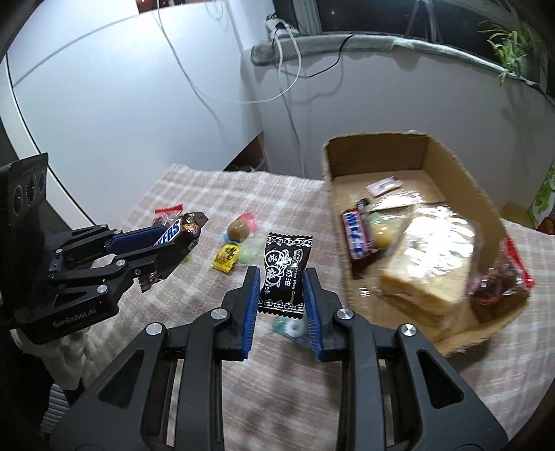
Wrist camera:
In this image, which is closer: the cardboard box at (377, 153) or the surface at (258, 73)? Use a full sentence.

Looking at the cardboard box at (377, 153) and the surface at (258, 73), what sits nearer the lens is the cardboard box at (377, 153).

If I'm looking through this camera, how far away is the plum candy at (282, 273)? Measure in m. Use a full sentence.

The distance between the lens and the plum candy at (282, 273) is 0.119 m.

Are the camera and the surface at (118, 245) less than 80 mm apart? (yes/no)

no

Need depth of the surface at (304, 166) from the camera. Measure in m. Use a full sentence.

The surface at (304, 166) lies at roughly 0.791 m from the camera.

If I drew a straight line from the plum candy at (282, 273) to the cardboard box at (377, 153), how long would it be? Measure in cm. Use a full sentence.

The distance from the plum candy at (282, 273) to the cardboard box at (377, 153) is 23.3 cm.

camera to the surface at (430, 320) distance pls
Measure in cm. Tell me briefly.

The surface at (430, 320) sits 13.6 cm from the camera.

